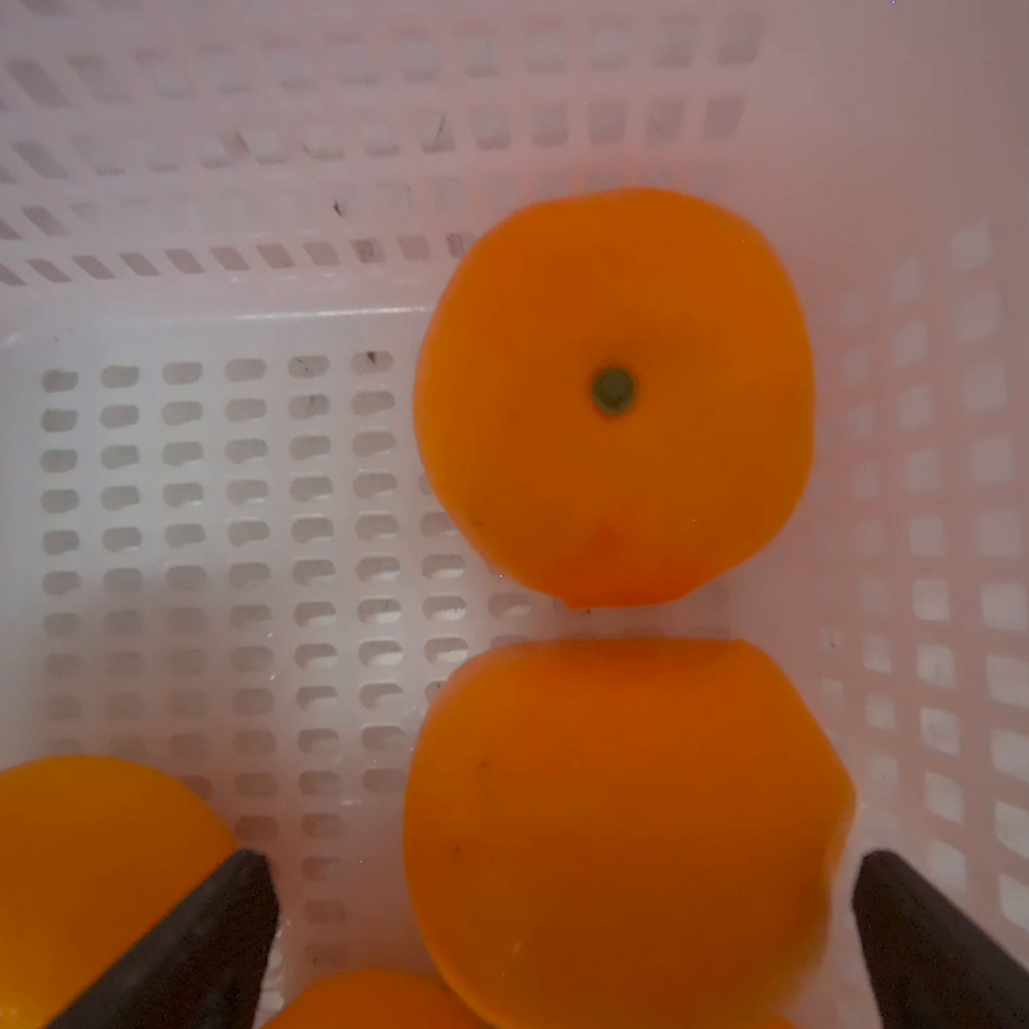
**Hit the white basket at (78, 200) from its right side, as seen in the image: would it move toward the picture's middle?**
no

**If the camera pans steadily, which direction, left or right, makes the white basket at (78, 200) drop out of view soonest?**
right

